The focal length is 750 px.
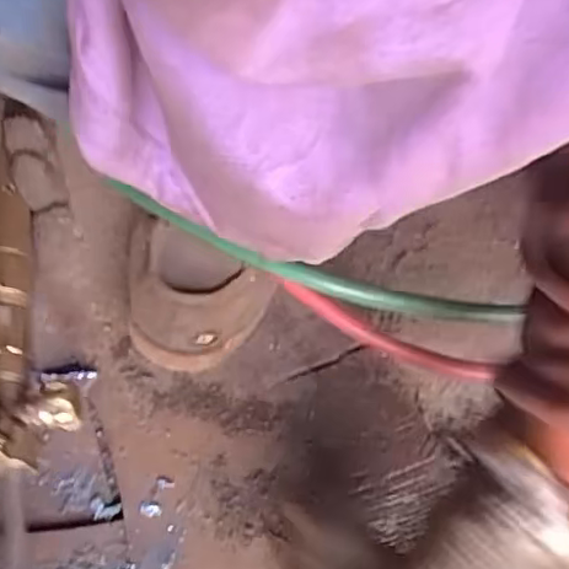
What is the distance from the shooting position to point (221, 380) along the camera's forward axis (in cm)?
53.9

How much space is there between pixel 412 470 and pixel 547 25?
13.87 inches

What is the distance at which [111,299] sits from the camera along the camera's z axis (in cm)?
56.6

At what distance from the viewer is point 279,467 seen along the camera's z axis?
505 millimetres

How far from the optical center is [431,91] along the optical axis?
0.223 meters

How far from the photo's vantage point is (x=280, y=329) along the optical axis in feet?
1.842

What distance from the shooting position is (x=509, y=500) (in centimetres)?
35.4

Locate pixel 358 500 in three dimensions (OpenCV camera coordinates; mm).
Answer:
(48, 146, 493)

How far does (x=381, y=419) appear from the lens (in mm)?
524

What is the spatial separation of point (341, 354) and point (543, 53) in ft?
1.162

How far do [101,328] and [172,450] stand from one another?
111 mm

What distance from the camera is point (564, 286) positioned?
390 mm

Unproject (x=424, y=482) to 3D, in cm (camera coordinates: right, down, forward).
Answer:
(9.3, 13.5, 50.2)

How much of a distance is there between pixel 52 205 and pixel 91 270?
7.33 inches

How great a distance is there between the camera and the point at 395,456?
20.08 inches

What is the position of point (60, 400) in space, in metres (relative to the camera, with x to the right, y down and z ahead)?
(-0.096, 0.050, 0.308)

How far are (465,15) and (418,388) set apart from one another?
0.407 m
